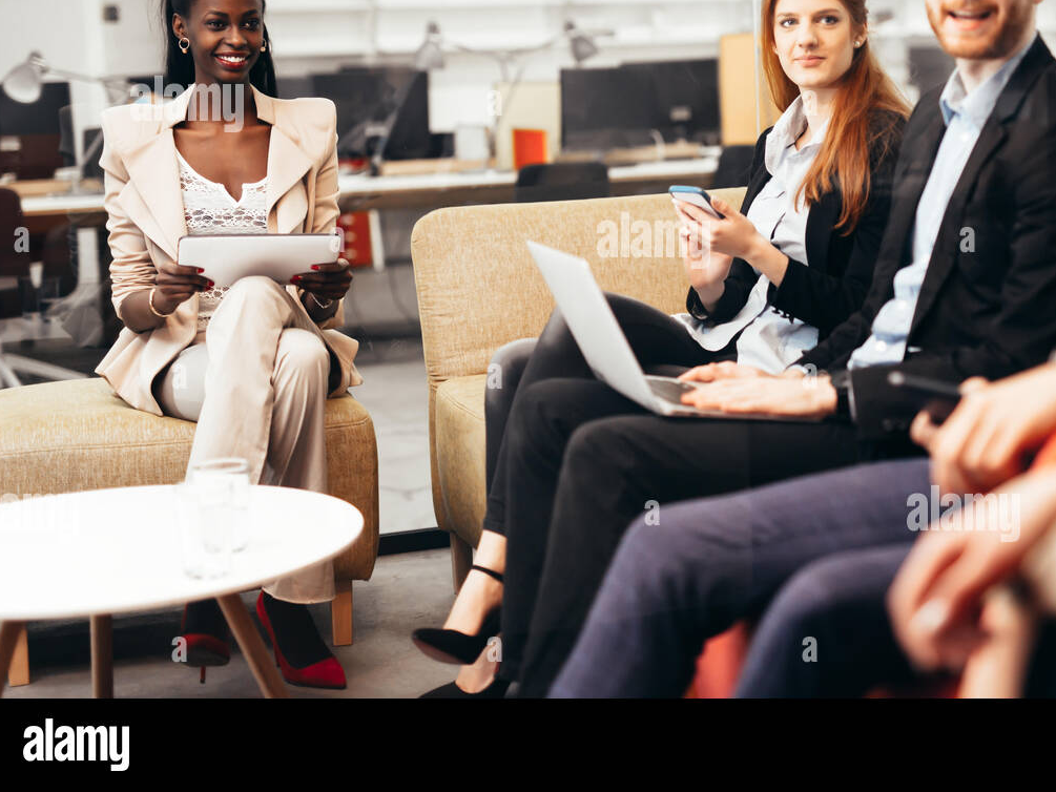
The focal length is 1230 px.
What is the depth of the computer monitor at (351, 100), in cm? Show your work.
Edge pixels: (341, 69), (341, 142)
True size ≈ 22.0 cm
Apparent size = 142 − 69 = 73 px
Depth = focal length × true size ÷ apparent size = 1230 × 22.0 ÷ 73 = 370.7 cm
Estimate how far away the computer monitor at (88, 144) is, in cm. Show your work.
Edge pixels: (61, 107), (100, 177)
True size ≈ 23.9 cm
Apparent size = √((100 − 61)² + (177 − 107)²) = 80 px
Depth = focal length × true size ÷ apparent size = 1230 × 23.9 ÷ 80 = 367.5 cm
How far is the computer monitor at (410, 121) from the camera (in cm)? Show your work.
Edge pixels: (415, 70), (419, 158)
True size ≈ 27.2 cm
Apparent size = √((419 − 415)² + (158 − 70)²) = 88 px
Depth = focal length × true size ÷ apparent size = 1230 × 27.2 ÷ 88 = 380.2 cm
